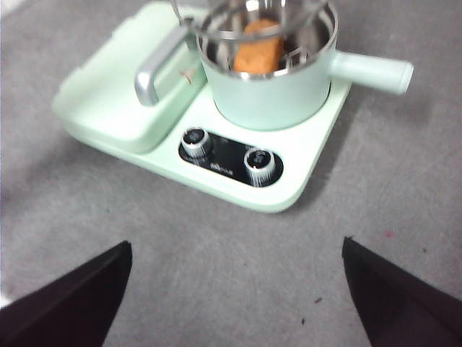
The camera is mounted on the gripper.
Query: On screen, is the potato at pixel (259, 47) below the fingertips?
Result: No.
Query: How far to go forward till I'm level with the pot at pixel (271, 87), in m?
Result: 0.241m.
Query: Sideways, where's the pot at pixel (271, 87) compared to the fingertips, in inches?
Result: Right 1.4in.
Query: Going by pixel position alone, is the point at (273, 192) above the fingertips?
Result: Yes.
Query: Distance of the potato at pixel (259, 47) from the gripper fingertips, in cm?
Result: 29.2cm.
